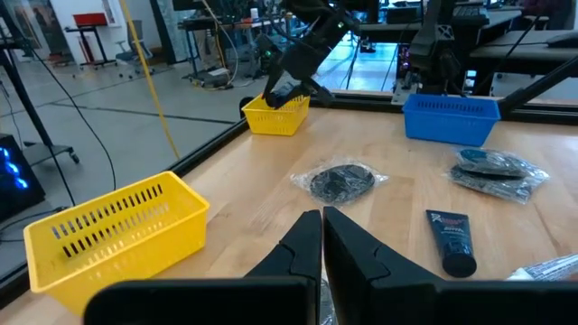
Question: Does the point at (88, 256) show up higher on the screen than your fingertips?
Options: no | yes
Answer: no

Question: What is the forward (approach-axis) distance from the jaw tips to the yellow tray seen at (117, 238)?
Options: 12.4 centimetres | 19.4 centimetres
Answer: 19.4 centimetres

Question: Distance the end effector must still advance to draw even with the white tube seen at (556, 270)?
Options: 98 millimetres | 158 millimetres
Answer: 98 millimetres

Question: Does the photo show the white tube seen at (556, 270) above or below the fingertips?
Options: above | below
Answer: below

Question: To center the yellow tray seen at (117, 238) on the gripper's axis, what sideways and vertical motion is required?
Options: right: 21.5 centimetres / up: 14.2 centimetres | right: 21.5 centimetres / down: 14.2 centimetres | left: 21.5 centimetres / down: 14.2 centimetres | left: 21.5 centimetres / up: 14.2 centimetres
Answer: left: 21.5 centimetres / down: 14.2 centimetres

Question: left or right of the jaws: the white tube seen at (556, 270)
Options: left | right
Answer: right

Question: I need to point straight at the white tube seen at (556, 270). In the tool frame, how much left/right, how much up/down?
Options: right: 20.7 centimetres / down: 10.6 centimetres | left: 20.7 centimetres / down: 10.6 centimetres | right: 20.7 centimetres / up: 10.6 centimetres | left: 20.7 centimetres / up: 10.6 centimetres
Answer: right: 20.7 centimetres / down: 10.6 centimetres

